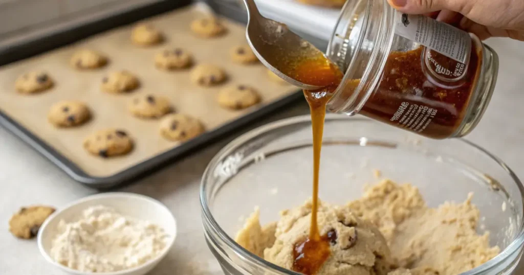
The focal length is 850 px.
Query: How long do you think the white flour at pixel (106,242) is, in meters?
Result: 0.084 meters
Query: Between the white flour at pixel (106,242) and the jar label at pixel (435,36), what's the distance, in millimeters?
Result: 285 millimeters
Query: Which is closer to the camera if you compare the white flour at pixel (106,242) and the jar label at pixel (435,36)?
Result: The jar label
